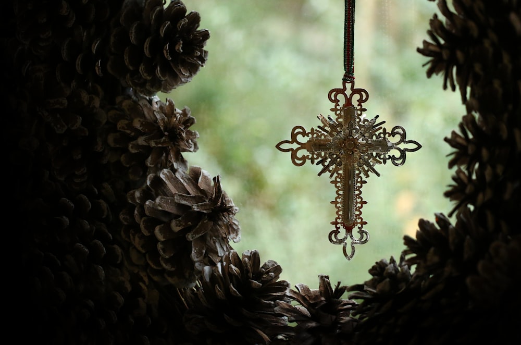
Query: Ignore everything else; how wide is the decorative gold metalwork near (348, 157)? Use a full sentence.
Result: The true width of the decorative gold metalwork near (348, 157) is 0.080 m.
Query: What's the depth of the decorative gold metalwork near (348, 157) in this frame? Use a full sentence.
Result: The estimated depth of the decorative gold metalwork near (348, 157) from the camera is 0.461 m.
